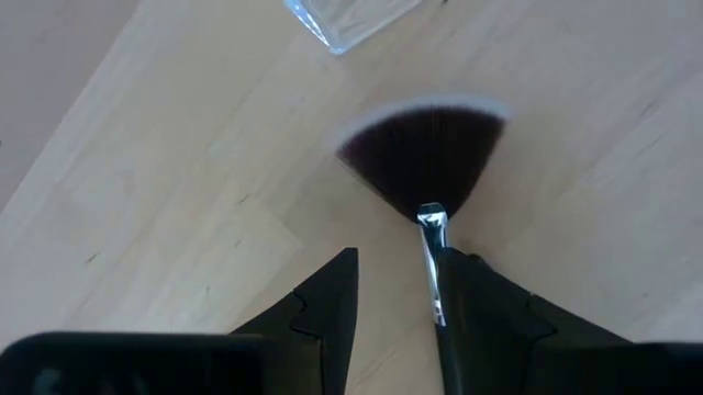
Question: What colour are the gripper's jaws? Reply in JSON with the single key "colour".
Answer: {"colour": "black"}

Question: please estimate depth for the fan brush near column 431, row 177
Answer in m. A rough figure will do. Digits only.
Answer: 0.11

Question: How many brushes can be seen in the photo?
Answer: There is one brush.

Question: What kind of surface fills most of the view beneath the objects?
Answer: A pale wooden surface

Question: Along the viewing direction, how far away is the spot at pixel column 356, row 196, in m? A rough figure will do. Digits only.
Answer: 0.12

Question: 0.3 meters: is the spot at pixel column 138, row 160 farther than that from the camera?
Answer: No.

